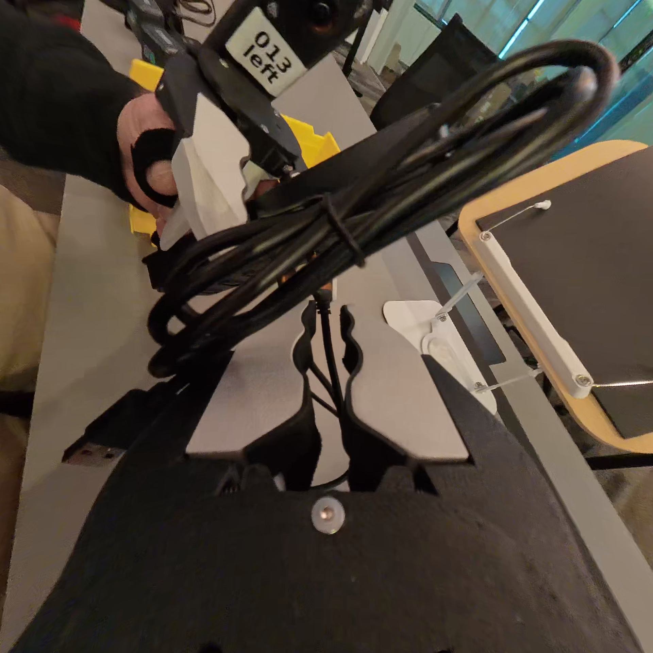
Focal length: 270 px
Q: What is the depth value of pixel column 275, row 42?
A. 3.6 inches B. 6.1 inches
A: B
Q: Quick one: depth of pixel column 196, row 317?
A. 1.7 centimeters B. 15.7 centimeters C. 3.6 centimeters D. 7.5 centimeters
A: D
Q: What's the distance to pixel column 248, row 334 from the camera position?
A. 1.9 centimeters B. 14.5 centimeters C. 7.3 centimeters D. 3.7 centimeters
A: C
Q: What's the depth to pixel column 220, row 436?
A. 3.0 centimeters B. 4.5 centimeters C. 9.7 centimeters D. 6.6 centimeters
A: D
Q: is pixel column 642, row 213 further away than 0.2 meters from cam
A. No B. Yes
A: B
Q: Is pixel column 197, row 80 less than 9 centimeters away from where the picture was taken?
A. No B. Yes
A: A
